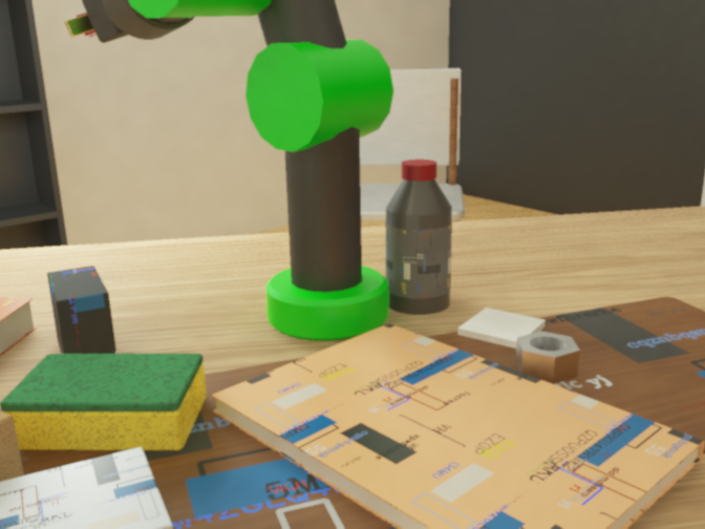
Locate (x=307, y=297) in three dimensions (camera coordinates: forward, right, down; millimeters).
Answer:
(584, -35, 26)

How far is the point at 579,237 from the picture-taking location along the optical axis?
2.786 feet

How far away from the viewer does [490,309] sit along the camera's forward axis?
62.4 cm

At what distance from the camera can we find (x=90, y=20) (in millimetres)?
646

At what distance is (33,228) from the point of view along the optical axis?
79.49 inches

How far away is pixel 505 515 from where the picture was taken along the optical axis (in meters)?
0.354

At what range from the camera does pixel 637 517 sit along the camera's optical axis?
0.369 m

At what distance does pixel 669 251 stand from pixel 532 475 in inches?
19.36

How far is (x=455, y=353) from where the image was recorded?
52.7 cm

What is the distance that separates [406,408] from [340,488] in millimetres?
76

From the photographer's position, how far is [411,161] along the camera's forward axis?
2.071 ft

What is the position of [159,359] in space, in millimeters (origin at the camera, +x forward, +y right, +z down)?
(480, -125, 62)

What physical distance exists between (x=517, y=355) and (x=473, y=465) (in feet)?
0.494

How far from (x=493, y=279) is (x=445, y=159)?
1.893 metres

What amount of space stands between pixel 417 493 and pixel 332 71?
0.989 feet

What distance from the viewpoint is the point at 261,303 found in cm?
67.0

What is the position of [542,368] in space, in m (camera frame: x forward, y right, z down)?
(0.506, 0.129, 0.071)
